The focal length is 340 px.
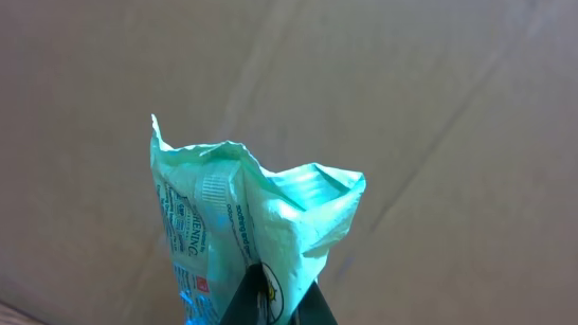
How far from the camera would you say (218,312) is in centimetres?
10.9

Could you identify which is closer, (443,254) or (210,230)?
(210,230)

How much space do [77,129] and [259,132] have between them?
0.146 meters

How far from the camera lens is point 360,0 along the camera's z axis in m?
0.220

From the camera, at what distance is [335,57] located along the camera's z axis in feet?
0.761

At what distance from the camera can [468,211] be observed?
0.836 feet

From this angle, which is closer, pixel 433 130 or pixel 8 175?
pixel 433 130

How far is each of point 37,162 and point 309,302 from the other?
11.74 inches

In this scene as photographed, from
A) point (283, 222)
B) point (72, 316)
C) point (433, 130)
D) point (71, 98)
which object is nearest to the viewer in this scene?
point (283, 222)

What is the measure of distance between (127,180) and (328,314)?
0.251 m

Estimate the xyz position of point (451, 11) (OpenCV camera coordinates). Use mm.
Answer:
(103, -96, 216)

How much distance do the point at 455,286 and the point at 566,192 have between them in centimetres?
10.5

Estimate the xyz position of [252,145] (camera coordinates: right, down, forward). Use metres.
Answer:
(-0.027, -0.013, 0.256)

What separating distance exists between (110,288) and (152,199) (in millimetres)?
101

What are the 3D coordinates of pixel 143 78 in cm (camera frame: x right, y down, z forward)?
(-10.7, -6.1, 25.0)

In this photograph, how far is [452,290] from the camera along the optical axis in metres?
0.276

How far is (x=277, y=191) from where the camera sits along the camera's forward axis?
0.262 ft

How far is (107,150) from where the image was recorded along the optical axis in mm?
269

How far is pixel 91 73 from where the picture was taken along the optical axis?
25.3 cm

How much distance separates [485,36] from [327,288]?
220 mm

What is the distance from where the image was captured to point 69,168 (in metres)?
0.277

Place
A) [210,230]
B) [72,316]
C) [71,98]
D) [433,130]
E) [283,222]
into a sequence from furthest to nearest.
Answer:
1. [72,316]
2. [71,98]
3. [433,130]
4. [210,230]
5. [283,222]

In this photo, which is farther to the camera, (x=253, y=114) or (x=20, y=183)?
(x=20, y=183)
